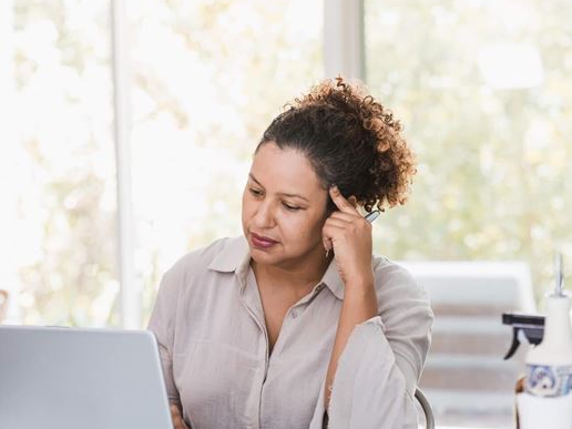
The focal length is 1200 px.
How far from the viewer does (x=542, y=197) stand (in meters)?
4.38

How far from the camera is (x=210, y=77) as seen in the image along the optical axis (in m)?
4.74

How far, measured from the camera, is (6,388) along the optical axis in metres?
1.91

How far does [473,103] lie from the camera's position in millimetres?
4454

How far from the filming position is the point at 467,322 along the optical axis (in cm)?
441

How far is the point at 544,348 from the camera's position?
1.47 m

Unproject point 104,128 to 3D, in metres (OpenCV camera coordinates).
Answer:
(-0.73, -0.35, 4.88)

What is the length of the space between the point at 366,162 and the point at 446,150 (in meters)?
2.06

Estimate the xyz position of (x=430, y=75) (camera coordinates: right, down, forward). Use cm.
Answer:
(54, -52, 450)

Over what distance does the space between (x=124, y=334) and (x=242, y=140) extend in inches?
118

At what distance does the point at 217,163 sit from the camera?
15.6 ft

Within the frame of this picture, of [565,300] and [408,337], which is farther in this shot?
[408,337]

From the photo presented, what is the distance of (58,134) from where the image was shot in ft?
16.3

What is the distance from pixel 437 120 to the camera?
4486mm

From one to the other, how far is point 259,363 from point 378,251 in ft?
7.48

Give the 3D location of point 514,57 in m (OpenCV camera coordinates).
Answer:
(0.84, -0.58, 4.40)

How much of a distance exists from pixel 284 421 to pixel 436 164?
91.5 inches

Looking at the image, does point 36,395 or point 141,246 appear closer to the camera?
point 36,395

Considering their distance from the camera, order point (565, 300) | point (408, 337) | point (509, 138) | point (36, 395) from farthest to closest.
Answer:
point (509, 138)
point (408, 337)
point (36, 395)
point (565, 300)

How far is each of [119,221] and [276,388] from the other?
258 centimetres

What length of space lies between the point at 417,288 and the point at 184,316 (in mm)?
476

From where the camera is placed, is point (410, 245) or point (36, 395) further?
point (410, 245)

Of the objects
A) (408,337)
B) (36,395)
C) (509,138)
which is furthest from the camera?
(509,138)
